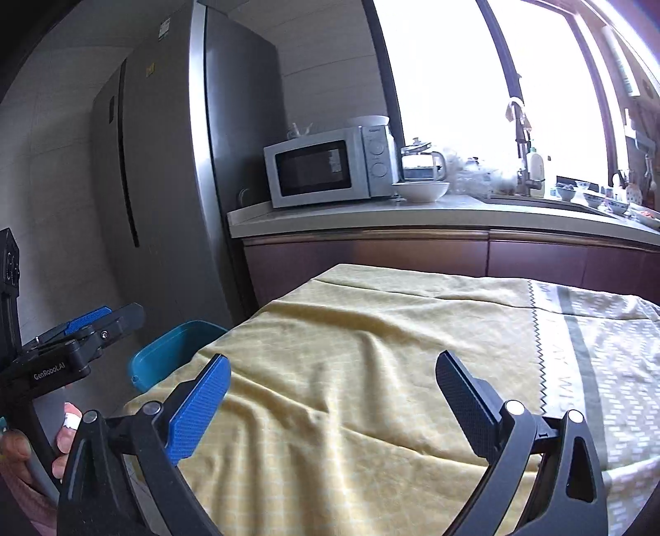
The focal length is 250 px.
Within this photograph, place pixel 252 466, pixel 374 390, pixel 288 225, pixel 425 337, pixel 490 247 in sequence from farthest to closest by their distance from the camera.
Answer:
pixel 288 225 > pixel 490 247 > pixel 425 337 > pixel 374 390 > pixel 252 466

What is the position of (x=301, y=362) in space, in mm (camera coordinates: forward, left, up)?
(255, 32, -80)

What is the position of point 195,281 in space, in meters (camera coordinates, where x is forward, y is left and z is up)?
(0.783, 0.467, 0.016)

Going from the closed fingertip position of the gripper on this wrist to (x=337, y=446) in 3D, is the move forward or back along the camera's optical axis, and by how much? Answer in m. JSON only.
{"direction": "forward", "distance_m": 0.028}

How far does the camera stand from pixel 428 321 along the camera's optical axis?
28.8 centimetres

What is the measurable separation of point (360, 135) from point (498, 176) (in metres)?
0.629

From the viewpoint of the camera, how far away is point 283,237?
27.96 inches

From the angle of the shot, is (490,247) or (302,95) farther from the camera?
(302,95)

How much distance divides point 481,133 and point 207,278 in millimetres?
1343

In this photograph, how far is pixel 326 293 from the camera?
39.2 centimetres

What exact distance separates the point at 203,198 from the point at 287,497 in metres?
0.748

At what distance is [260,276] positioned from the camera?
2.623 feet

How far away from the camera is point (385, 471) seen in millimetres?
135

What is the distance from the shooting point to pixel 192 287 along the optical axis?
80.0cm

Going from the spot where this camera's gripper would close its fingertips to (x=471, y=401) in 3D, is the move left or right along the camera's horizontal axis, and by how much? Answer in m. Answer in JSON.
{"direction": "right", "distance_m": 0.049}

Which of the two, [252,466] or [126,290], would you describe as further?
[126,290]

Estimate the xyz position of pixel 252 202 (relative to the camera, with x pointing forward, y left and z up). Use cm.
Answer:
(86.2, 28.9, 30.6)

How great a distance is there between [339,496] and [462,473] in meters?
0.082

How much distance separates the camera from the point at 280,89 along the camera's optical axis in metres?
0.980

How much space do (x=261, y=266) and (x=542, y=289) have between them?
0.737 m

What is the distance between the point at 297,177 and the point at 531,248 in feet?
2.526

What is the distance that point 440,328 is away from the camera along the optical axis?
0.894 ft

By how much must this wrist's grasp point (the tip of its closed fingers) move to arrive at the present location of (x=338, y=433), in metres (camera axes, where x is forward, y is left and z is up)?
(0.040, -0.004, -0.075)

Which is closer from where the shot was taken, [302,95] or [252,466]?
[252,466]

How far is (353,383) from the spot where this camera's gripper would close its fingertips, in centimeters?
10.5

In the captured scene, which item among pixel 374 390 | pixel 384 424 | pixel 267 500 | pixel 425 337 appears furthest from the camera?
pixel 425 337

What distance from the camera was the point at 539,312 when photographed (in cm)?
25.0
